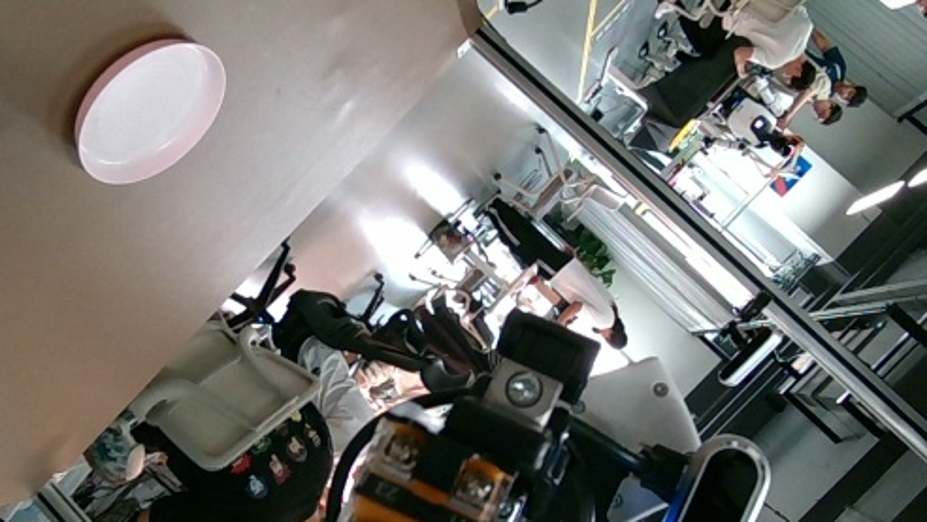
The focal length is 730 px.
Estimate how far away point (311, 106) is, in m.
1.067
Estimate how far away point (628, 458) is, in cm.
27.8
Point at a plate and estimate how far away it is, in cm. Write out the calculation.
Pixel: (149, 108)
Opposite edges: (88, 171), (209, 49)
Apparent span = √((209 - 88)² + (171 - 49)²) = 172 px
Actual span ≈ 18.2 cm
Depth = focal length · actual span / apparent span = 730 · 18.2 / 172 = 77.2 cm
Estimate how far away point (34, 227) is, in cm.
79.0
